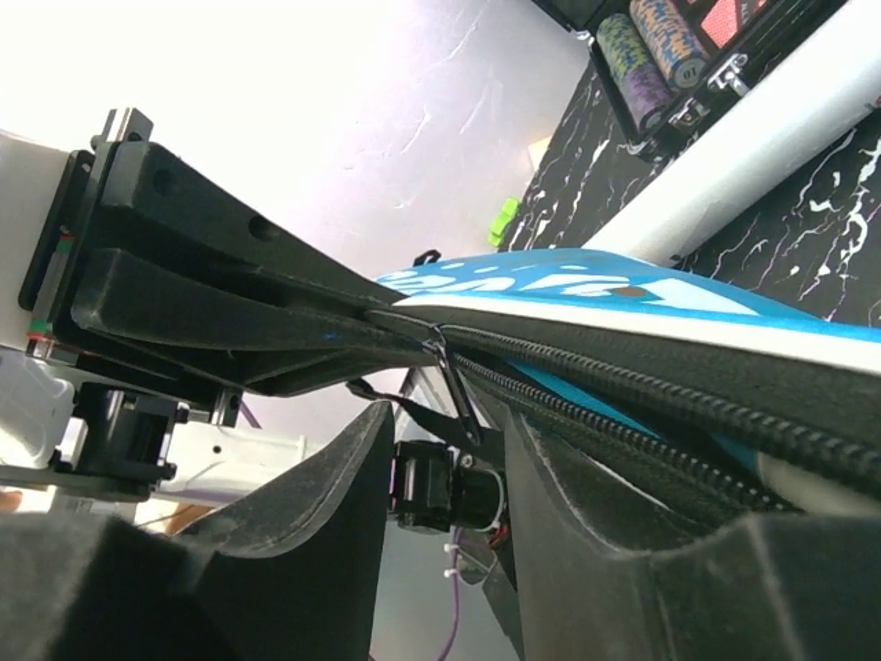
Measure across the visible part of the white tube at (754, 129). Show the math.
Real size ≈ 6.4 cm
Opposite edges: (735, 105), (789, 174)
Apparent size = √((789 − 735)² + (174 − 105)²) = 88 px
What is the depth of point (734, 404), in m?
0.09
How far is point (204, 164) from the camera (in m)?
0.69
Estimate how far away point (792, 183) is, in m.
0.44
